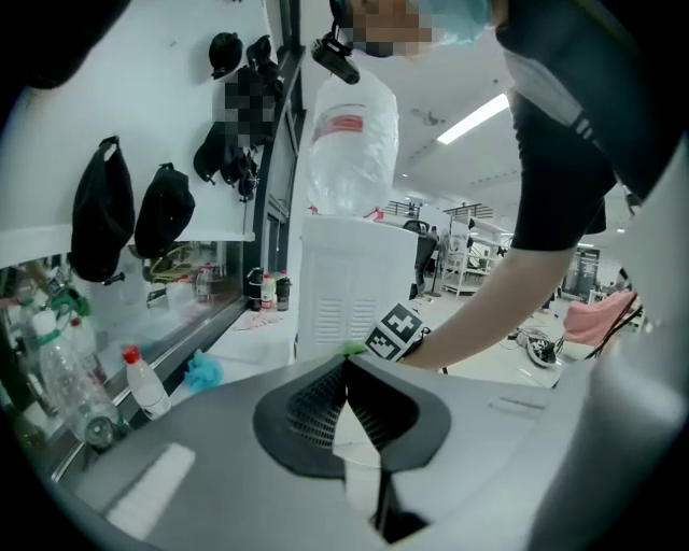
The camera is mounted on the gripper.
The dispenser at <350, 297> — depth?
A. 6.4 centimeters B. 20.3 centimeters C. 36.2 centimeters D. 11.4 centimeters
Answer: C. 36.2 centimeters
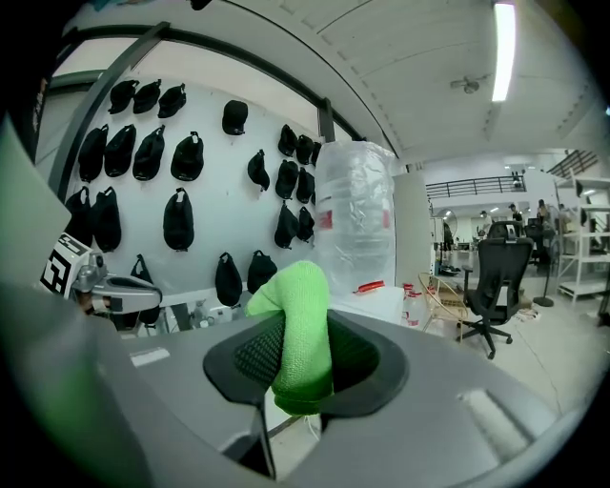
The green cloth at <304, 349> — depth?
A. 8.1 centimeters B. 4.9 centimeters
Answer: A. 8.1 centimeters
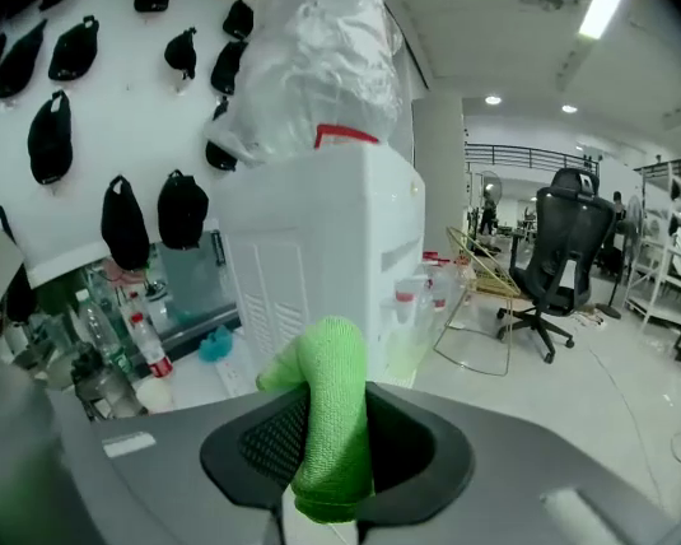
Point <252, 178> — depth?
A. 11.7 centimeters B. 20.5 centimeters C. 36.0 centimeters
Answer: B. 20.5 centimeters
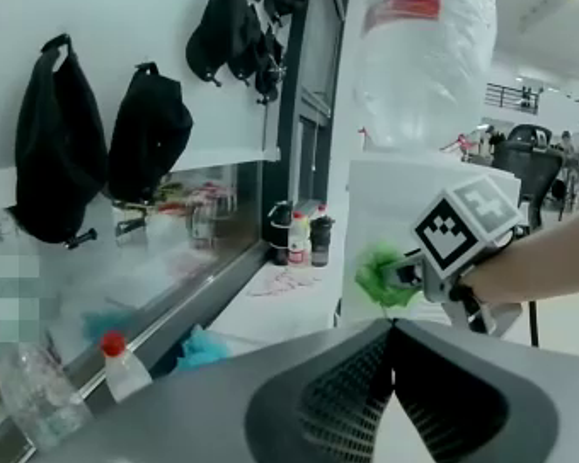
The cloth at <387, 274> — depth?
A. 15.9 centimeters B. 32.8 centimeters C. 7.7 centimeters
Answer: B. 32.8 centimeters
